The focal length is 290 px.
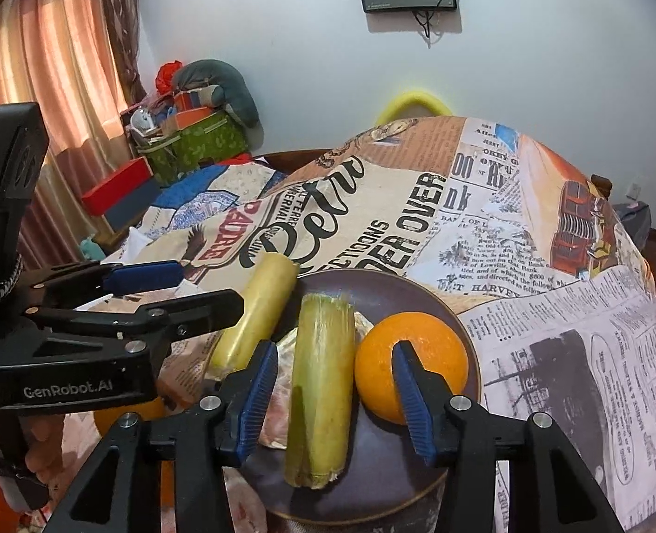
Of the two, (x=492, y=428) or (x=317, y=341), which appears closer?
(x=492, y=428)

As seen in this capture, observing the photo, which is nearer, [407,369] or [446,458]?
[446,458]

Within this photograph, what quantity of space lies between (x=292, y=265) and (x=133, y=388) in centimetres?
16.5

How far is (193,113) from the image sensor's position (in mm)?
1242

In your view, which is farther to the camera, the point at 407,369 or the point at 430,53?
the point at 430,53

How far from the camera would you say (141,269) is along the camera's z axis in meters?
0.158

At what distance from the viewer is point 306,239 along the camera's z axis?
0.351 m

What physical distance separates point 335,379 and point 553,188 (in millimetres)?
444

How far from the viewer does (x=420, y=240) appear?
325 mm

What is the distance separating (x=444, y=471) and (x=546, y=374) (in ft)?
0.339

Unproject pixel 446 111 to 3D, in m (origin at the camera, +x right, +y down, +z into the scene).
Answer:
(0.533, -0.711, 1.099)

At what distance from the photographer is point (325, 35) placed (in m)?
1.044

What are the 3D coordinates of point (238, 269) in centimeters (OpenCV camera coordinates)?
(-9.4, 0.2, 29.4)

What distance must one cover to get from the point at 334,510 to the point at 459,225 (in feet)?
1.064

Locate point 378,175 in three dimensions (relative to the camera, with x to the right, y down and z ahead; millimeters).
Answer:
(79, -143, 431)

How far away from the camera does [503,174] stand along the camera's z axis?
381 millimetres

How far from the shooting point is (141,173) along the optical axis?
0.878 metres

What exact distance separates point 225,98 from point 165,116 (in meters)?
0.374

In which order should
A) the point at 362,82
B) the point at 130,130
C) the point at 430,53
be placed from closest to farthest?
the point at 430,53
the point at 362,82
the point at 130,130

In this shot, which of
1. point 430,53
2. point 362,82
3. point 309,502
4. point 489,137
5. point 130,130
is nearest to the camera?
point 309,502

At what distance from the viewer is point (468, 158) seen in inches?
16.08

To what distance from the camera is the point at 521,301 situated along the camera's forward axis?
208 millimetres

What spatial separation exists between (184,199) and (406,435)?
93.2 centimetres
